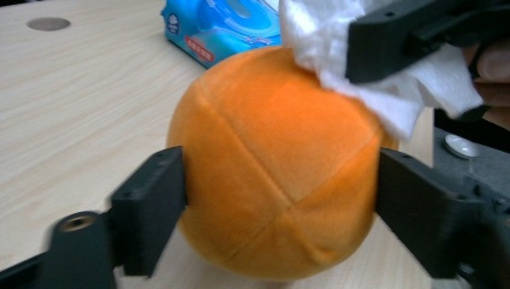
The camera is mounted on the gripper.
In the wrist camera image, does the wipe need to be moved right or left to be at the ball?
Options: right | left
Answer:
left
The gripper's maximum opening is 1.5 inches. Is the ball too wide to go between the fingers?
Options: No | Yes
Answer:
Yes
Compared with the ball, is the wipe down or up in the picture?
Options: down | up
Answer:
up
